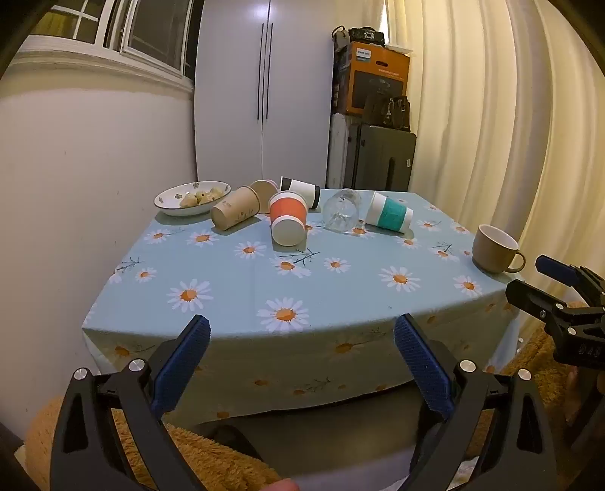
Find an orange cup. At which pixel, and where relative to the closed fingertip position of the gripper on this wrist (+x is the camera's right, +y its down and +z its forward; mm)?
(287, 217), offset (-25, -91, 238)

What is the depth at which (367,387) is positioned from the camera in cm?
37.2

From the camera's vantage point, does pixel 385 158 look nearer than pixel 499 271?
No

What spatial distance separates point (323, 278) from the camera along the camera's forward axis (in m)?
0.329

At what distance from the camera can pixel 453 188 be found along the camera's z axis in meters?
1.054

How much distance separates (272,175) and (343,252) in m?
1.475

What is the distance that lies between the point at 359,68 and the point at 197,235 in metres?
1.450

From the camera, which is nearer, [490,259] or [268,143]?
[490,259]

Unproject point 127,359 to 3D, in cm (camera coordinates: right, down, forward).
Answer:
(-24.1, 14.6, 22.6)

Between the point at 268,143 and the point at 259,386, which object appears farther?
the point at 268,143

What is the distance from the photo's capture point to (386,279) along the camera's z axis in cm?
33.0

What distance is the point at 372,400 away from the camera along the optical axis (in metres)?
0.547

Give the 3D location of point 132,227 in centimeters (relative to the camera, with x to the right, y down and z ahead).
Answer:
(-68.0, -10.1, 73.9)

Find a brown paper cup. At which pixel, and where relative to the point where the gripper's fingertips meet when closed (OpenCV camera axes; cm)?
(235, 207), offset (-12.9, -12.1, 29.1)

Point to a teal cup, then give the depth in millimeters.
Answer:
(388, 212), 438 millimeters

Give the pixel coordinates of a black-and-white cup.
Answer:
(301, 190)

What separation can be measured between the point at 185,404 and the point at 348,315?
299 millimetres

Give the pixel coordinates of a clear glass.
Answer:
[342, 212]

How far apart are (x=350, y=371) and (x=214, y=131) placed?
170.4 centimetres

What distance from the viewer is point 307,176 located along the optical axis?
1761 millimetres

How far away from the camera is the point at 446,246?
16.91 inches

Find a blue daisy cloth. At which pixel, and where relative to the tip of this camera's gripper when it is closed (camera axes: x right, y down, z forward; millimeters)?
(303,287), offset (0, 11, 180)

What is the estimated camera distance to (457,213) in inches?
41.62
